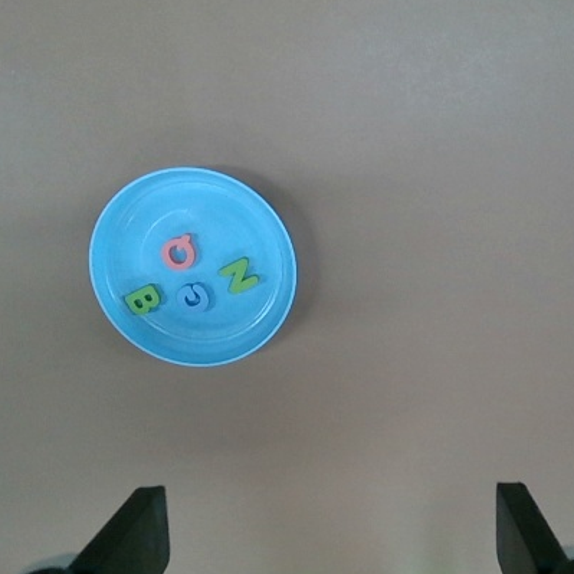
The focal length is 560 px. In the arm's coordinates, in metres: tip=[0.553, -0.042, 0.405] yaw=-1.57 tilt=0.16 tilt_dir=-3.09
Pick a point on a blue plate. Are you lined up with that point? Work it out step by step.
Blue plate: at (194, 268)
Going straight down, the gripper lands at: (349, 238)
Error right in the image ≈ -0.155 m
Error up in the image ≈ -0.027 m
Image right, in the arm's axes = (cos(yaw), sin(yaw)) = (cos(-1.57), sin(-1.57)) = (0.001, -1.000)
Image up, in the arm's axes = (-sin(yaw), cos(yaw)) = (1.000, 0.001)
Move = error right × image right + error up × image up = -0.155 × (0.001, -1.000) + (-0.027) × (1.000, 0.001) = (-0.027, 0.155) m
Target = tip + move = (0.553, -0.042) + (-0.027, 0.155) = (0.526, 0.113) m
Length of the move = √((-0.027)² + 0.155²) = 0.157 m
Lined up (within 0.02 m)? 0.157 ≥ 0.02, so no
